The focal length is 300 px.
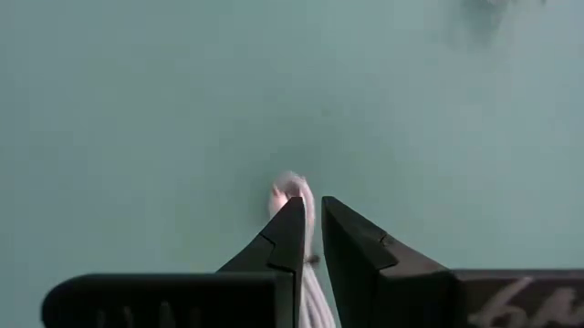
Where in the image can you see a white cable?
(294, 189)

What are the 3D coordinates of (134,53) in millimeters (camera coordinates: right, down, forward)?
(-90, -63, 172)

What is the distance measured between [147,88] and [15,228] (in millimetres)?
109

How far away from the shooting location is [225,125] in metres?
0.174

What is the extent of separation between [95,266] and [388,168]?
0.594 feet

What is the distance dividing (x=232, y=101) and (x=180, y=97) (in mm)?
30

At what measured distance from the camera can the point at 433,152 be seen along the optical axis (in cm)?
18.1

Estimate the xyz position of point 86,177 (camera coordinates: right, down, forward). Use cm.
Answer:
(-11.7, 0.9, 17.0)

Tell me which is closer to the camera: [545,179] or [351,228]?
[351,228]

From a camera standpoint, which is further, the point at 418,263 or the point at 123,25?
the point at 123,25

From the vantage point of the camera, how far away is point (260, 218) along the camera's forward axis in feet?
0.574

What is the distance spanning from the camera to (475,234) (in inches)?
7.18

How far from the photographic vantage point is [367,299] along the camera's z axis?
0.062 meters

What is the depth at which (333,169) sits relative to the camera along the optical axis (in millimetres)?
178

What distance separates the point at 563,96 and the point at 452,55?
77 millimetres

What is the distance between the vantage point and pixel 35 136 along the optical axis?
169 mm

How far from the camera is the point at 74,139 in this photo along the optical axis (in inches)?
6.68
